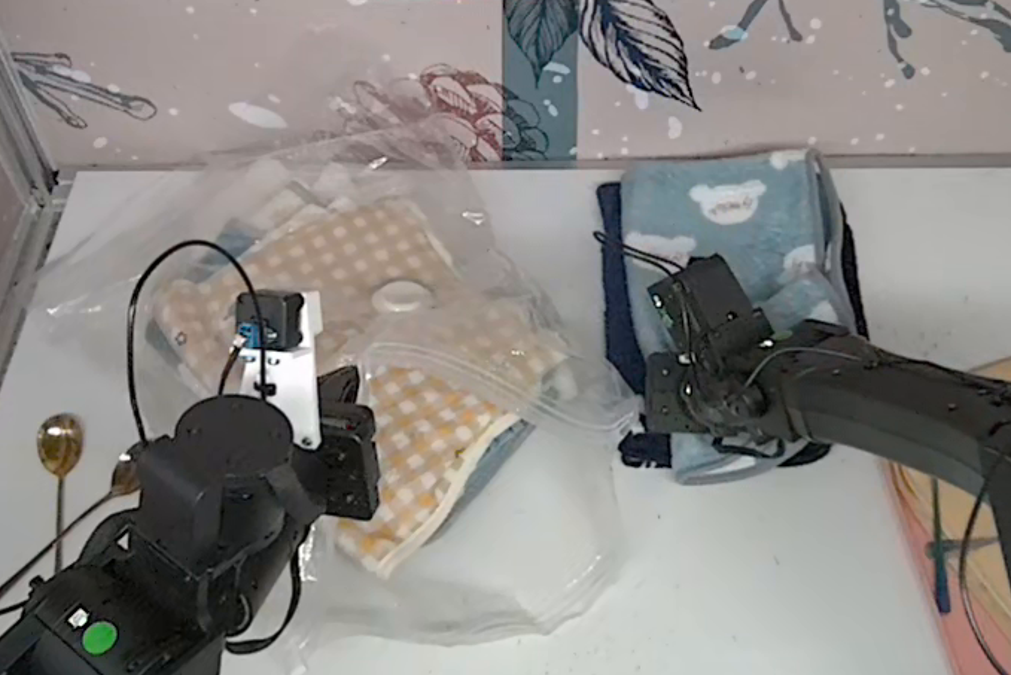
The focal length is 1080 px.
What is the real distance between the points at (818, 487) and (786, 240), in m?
0.249
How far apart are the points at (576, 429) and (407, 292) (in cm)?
21.2
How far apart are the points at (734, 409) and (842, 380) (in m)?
0.092
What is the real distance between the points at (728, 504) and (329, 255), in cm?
44.0
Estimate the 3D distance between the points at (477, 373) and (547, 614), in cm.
25.1
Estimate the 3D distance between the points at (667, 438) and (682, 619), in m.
0.153
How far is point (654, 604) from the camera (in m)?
0.903
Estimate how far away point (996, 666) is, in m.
0.475
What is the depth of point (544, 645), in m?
0.885
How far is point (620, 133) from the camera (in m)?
1.253
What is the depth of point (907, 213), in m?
1.185
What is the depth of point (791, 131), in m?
1.267
